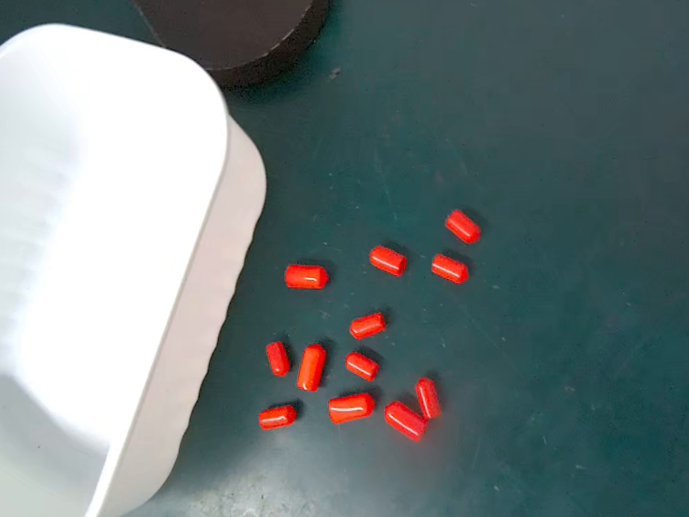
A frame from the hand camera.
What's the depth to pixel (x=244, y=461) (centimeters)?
27.7 cm

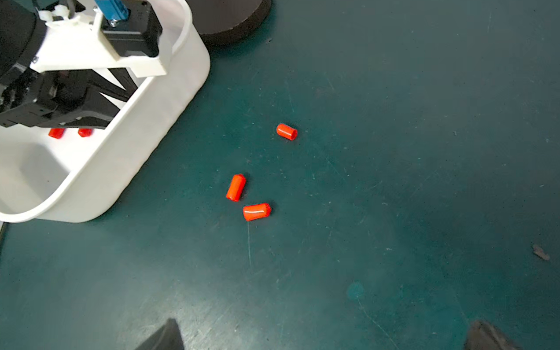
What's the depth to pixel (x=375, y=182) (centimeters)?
27.3 cm

